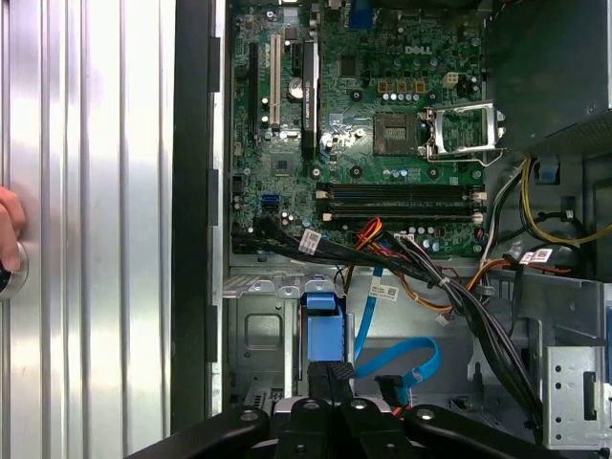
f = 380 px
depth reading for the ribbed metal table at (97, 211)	38.1 cm.
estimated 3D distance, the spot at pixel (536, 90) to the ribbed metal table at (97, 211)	41.3 cm.
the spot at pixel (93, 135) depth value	38.2 cm.
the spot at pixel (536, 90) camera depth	29.8 cm.
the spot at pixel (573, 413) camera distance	22.2 cm.
